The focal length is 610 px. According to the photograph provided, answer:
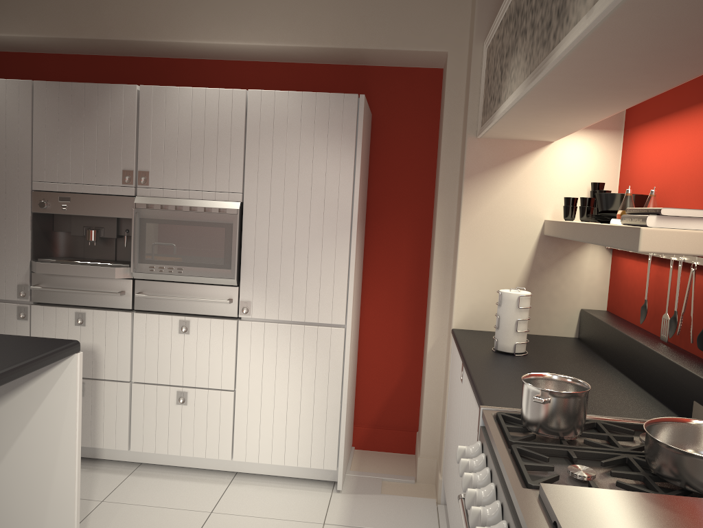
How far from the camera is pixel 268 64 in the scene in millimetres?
4083

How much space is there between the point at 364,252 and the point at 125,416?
1807 millimetres

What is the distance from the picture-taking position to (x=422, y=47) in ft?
11.7

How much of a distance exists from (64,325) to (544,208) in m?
2.83

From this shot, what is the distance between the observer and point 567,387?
192cm

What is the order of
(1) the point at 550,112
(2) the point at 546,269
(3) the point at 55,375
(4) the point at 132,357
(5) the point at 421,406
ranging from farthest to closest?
(5) the point at 421,406 → (4) the point at 132,357 → (2) the point at 546,269 → (3) the point at 55,375 → (1) the point at 550,112

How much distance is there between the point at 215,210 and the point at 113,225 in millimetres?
702

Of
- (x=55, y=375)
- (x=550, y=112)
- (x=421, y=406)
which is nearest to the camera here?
(x=550, y=112)

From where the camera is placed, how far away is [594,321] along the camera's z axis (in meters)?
3.09

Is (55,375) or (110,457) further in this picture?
(110,457)

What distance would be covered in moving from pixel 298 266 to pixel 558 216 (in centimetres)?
146

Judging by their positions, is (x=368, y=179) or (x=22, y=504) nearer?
(x=22, y=504)

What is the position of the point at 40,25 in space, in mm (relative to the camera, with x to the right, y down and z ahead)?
(-1921, -1446, 3757)

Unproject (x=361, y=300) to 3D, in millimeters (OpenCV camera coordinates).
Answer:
(68, 271, 4159)

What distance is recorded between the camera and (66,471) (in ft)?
8.55

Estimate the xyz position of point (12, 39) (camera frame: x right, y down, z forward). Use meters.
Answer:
(-2.16, -1.41, 3.88)

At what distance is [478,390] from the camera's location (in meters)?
2.24

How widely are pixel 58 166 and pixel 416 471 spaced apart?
2836 mm

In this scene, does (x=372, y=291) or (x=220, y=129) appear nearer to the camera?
(x=220, y=129)

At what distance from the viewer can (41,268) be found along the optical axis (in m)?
3.50

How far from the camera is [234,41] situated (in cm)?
366

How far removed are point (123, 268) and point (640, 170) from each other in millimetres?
2811

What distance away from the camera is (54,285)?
141 inches
